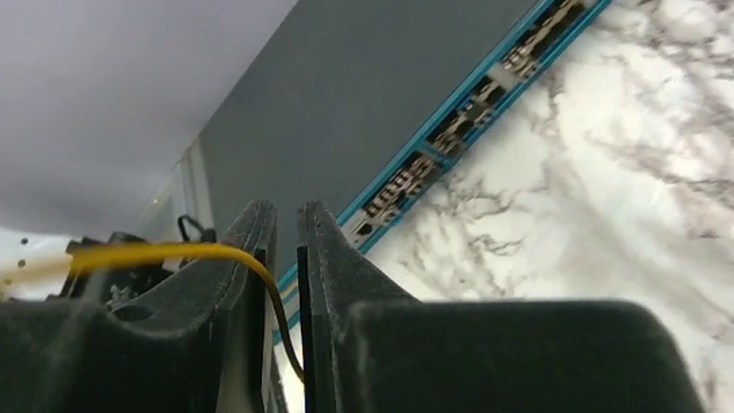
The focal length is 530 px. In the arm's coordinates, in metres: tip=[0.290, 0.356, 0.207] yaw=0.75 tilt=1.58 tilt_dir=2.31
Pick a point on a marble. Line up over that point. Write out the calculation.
Marble: at (598, 193)
Going straight down, the gripper lands at: (559, 343)
Gap right in the picture ≈ 0.031 m
Gap up in the picture ≈ 0.080 m
Picture right, in the arm's axes = (cos(yaw), sin(yaw)) = (cos(0.75), sin(0.75)) = (0.732, 0.682)
Picture up, in the arm's axes = (-sin(yaw), cos(yaw)) = (-0.682, 0.732)
Move = gap right × picture right + gap up × picture up = 0.031 × (0.732, 0.682) + 0.080 × (-0.682, 0.732) = (-0.032, 0.080) m
Target = tip + move = (0.290, 0.356) + (-0.032, 0.080) = (0.258, 0.436) m
Length of the move = √((-0.032)² + 0.080²) = 0.086 m
Lined up before moving (within 0.02 m)? 0.086 ≥ 0.02, so no
